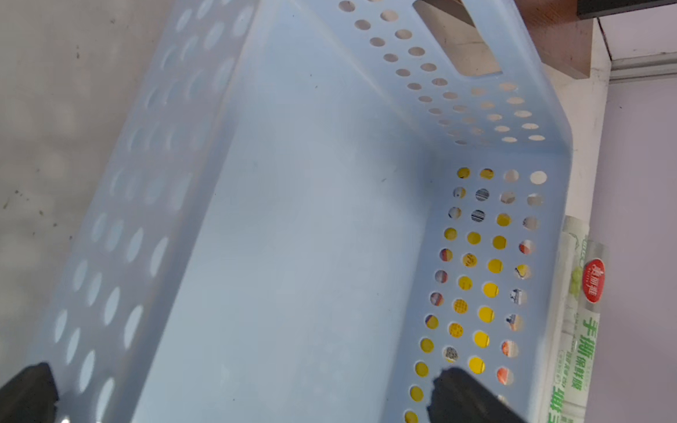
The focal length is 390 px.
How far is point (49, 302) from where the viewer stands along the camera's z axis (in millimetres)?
121

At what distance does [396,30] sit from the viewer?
0.193m

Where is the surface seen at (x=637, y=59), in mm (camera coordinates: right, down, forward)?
(521, -264, 823)

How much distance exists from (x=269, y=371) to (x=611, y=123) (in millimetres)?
876

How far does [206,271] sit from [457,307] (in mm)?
180

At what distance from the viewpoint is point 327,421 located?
0.802ft

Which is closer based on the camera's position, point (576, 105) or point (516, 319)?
point (516, 319)

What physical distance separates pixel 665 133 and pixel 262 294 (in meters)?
0.870

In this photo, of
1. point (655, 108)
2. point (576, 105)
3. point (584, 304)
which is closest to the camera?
point (584, 304)

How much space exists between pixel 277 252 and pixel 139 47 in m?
0.111

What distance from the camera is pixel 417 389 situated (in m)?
0.287

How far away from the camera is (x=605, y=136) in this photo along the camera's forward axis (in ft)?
2.823

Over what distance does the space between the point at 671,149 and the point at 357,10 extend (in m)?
0.824

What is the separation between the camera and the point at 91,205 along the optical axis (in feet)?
0.415

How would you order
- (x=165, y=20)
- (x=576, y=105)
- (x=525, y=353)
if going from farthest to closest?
(x=576, y=105) > (x=525, y=353) > (x=165, y=20)

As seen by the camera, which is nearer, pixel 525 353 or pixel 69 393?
pixel 69 393

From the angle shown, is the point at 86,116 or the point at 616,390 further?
the point at 616,390

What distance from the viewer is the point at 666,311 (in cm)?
76.1

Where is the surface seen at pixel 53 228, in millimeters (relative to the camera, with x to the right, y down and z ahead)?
(-99, 6, 119)

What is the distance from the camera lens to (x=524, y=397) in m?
0.260

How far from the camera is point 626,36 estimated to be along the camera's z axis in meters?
0.769

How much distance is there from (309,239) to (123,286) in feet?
0.430

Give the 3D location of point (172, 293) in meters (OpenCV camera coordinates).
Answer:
(-0.036, 0.017, 0.081)
